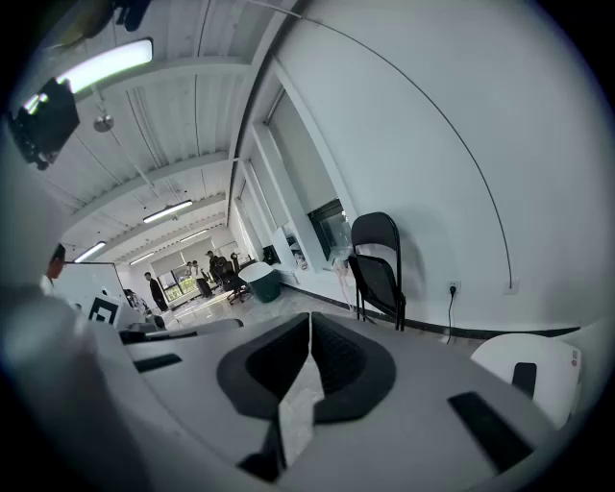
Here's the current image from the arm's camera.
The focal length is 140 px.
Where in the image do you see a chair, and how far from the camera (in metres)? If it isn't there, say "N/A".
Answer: (378, 265), 0.72m
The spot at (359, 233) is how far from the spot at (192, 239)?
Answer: Looks like 5.73m.
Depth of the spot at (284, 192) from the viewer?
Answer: Looks like 1.68m.
